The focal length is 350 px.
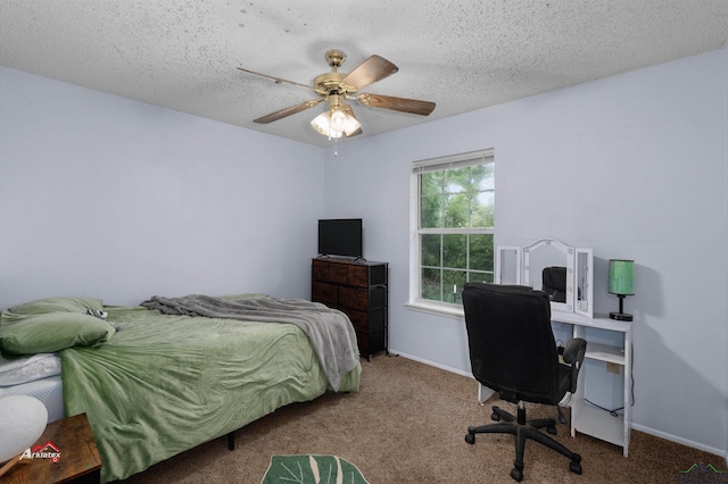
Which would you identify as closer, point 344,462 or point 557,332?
point 344,462

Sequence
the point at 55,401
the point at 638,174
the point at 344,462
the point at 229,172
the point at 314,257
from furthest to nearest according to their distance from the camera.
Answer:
the point at 314,257 → the point at 229,172 → the point at 638,174 → the point at 344,462 → the point at 55,401

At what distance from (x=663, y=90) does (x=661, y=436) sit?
2.36 m

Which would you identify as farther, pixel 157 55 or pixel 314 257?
pixel 314 257

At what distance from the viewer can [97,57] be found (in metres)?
2.44

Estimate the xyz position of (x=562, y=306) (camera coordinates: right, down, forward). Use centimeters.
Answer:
(151, 49, 269)

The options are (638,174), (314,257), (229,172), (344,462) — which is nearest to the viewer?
(344,462)

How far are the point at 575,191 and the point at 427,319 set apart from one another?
1.84 metres

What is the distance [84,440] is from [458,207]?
3.24 metres

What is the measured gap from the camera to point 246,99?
124 inches

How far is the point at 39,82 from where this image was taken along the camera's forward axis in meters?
2.72

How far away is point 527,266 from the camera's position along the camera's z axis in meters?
2.96

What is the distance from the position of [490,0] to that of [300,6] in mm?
987

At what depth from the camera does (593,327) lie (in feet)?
8.57

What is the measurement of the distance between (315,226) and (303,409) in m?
2.50

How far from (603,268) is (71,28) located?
3.86 m

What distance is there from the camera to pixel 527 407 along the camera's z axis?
2.82m

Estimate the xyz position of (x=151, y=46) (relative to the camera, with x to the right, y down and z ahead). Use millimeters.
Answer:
(-1367, -1265, 2281)

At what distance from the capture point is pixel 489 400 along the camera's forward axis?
9.61 feet

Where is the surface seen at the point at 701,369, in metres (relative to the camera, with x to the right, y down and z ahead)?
(2.18, 0.83, 2.29)

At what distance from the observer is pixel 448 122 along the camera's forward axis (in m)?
3.55

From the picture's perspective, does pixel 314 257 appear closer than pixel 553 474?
No

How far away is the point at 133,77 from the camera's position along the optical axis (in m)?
2.74
